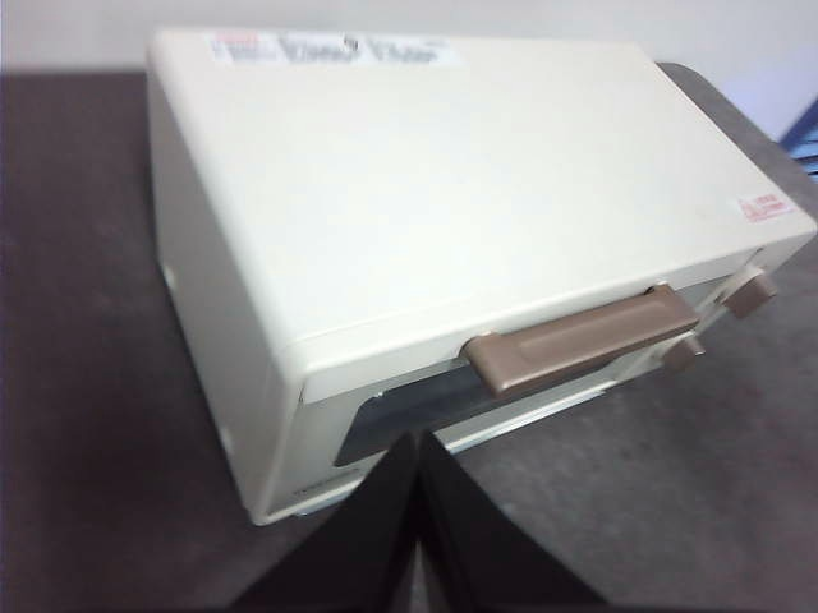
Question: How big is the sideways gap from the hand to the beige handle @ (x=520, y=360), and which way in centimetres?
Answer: Right by 4.3 cm

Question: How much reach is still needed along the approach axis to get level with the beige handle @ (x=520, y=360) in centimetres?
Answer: 12.4 cm

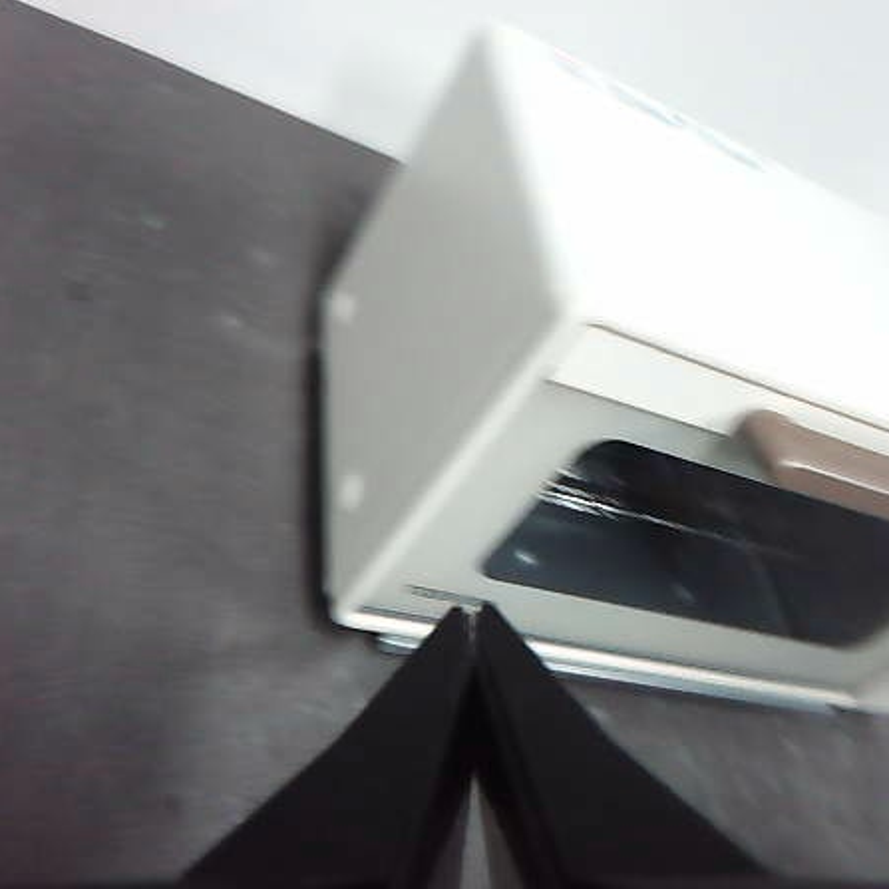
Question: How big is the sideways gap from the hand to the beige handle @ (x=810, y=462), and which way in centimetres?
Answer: Right by 10.7 cm

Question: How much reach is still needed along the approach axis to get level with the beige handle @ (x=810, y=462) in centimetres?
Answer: 16.3 cm

